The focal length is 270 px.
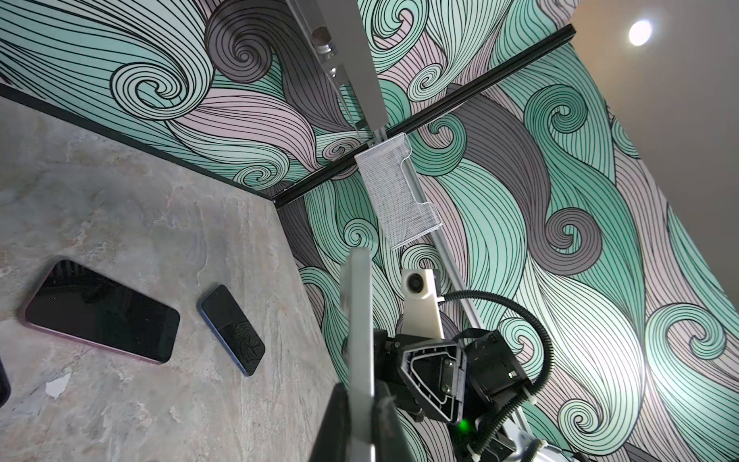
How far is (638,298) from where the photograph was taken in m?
0.682

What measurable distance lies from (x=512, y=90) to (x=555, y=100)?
0.363 ft

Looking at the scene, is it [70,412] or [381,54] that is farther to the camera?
[381,54]

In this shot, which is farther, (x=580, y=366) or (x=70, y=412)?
(x=580, y=366)

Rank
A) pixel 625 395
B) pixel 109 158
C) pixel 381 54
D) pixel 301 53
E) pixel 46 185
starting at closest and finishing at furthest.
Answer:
pixel 46 185, pixel 109 158, pixel 301 53, pixel 381 54, pixel 625 395

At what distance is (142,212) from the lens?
395 millimetres

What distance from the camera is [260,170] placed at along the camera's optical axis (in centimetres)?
73.3

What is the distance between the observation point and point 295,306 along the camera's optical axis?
68.8 centimetres

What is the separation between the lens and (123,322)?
0.987 feet

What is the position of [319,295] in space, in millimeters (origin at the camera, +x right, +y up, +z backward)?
(-162, -195, -854)

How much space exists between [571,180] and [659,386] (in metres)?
0.499

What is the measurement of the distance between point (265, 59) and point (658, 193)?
3.060 feet

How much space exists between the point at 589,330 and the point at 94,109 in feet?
3.567

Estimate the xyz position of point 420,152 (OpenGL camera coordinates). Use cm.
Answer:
(15.0, 21.8, -83.0)

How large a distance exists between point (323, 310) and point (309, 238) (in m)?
0.222

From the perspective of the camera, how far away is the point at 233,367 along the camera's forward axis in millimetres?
429

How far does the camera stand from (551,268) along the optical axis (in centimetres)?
72.8

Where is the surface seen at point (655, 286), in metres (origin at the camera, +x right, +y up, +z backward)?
(0.689, -0.127, -0.677)

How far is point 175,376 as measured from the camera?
33.6 cm

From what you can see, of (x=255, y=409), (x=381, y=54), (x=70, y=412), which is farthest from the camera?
(x=381, y=54)

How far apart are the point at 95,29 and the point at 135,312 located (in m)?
0.326

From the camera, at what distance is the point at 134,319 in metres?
0.313
